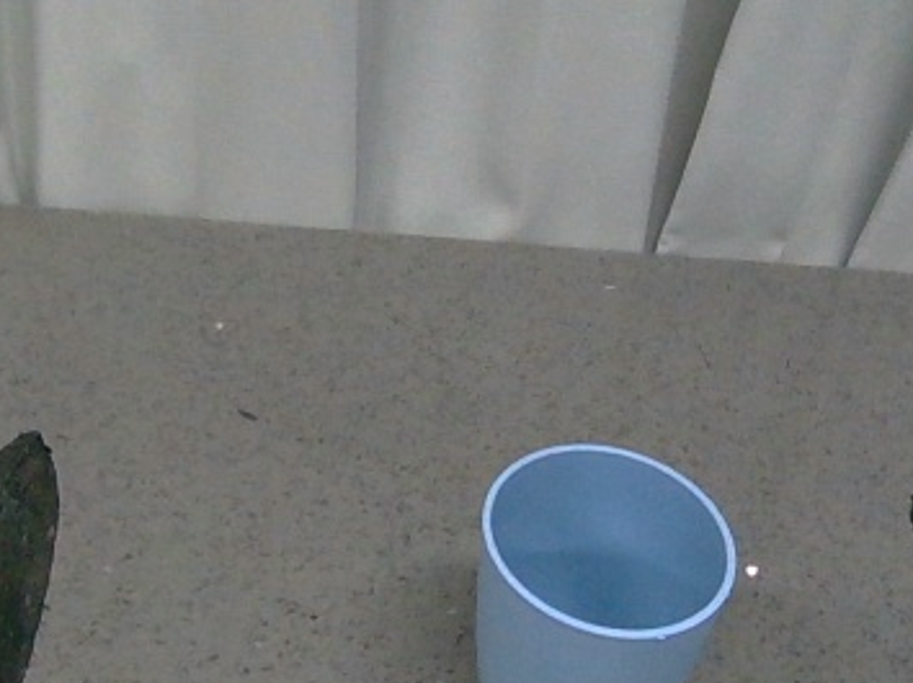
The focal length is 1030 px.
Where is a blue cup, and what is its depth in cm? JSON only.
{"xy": [609, 563], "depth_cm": 37.5}
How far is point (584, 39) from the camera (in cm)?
58.2
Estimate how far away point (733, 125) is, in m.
0.603
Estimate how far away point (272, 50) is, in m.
0.597
